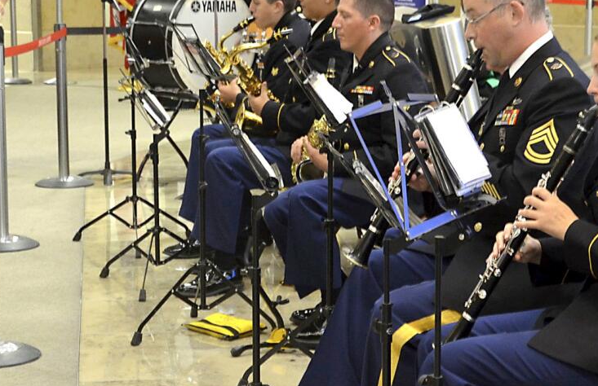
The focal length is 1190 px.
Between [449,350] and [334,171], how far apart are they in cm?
187

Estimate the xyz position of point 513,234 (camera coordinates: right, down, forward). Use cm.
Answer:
(52, 10, 291)

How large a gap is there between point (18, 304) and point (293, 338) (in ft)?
4.73

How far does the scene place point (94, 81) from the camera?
14229 mm

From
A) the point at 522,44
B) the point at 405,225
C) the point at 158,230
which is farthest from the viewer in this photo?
the point at 158,230

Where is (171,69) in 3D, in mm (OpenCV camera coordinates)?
(-853, -828, 7918)

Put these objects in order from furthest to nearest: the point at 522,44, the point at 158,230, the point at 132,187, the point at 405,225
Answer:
the point at 132,187, the point at 158,230, the point at 522,44, the point at 405,225

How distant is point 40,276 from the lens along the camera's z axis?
5812 millimetres

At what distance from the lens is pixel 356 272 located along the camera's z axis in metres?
3.69

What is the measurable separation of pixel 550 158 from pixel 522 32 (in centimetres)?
48

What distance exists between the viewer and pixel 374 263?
3.71 metres

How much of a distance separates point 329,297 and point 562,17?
1025 centimetres

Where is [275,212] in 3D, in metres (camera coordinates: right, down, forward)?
(-0.10, 0.08, 4.99)

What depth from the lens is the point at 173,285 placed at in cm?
558

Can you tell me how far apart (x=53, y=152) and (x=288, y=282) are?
4.68m

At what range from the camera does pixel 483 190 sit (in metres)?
3.40

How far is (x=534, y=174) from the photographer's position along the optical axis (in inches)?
129

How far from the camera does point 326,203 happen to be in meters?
4.79

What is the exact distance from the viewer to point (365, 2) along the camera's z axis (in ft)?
15.4

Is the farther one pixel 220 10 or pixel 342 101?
pixel 220 10

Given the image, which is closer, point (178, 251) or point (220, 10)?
point (178, 251)

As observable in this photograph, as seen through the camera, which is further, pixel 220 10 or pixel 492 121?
pixel 220 10

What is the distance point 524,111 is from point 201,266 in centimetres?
202
